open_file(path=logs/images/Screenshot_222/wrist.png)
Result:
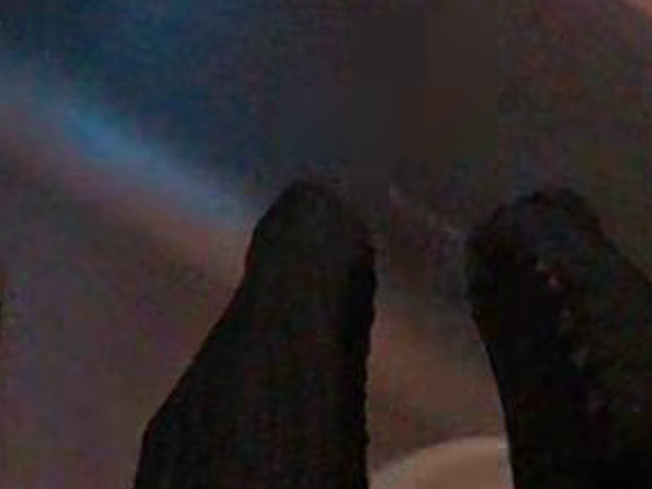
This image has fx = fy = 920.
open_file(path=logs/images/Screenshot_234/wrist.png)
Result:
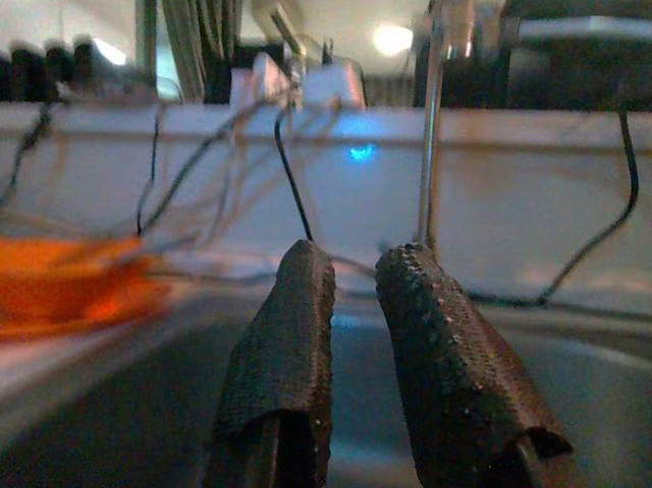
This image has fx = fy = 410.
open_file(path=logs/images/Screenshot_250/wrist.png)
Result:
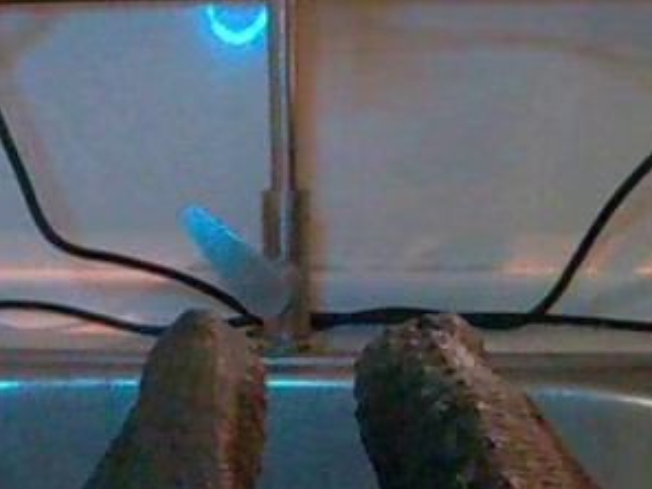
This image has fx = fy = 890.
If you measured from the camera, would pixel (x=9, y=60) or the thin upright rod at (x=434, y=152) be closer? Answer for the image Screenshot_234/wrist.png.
The thin upright rod at (x=434, y=152)
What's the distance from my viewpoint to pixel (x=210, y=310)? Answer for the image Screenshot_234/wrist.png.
About 0.449 m
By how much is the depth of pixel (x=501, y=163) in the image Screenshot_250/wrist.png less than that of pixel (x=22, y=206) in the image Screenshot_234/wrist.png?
0.082 m
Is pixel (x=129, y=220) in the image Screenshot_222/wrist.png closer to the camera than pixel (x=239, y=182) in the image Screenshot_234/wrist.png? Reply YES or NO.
YES
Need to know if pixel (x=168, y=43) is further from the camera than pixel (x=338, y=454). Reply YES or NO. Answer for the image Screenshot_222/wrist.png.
YES
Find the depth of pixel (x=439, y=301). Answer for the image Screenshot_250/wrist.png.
About 0.530 m
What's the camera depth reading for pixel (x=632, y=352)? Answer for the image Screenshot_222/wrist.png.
About 0.070 m
